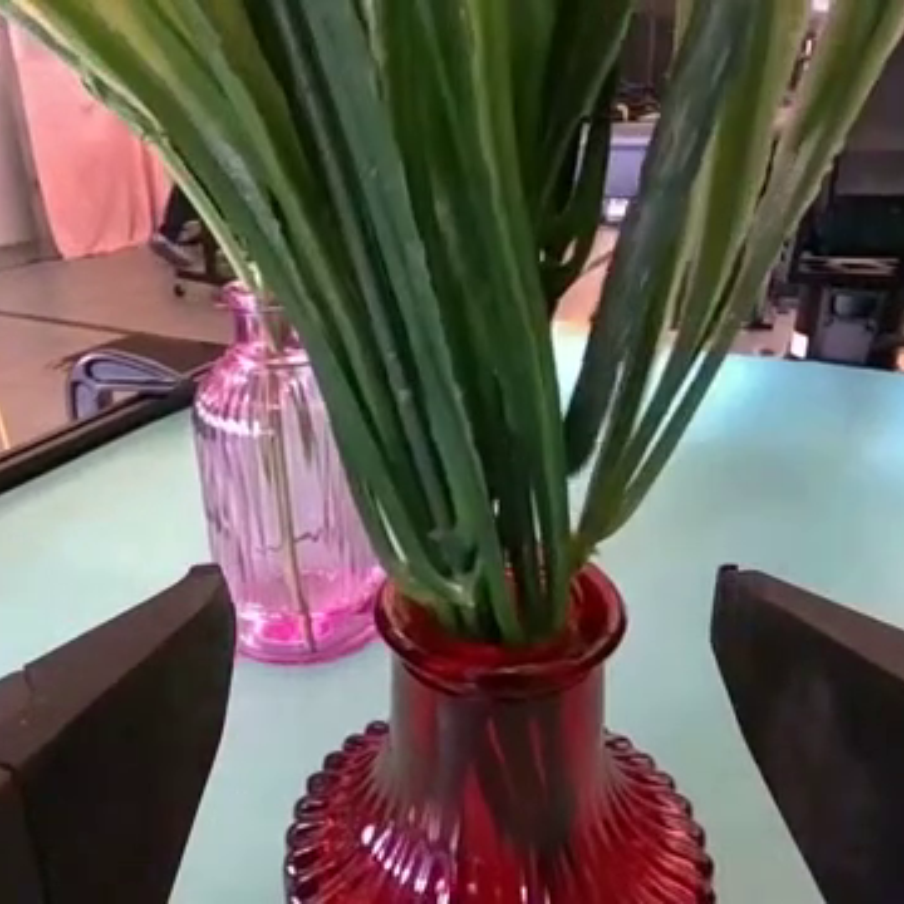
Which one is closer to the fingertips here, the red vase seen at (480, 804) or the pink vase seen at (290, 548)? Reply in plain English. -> It's the red vase.
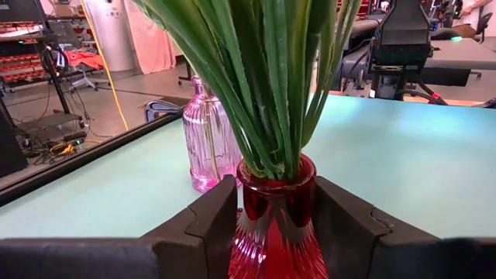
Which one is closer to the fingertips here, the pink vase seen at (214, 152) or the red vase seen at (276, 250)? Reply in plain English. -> It's the red vase.
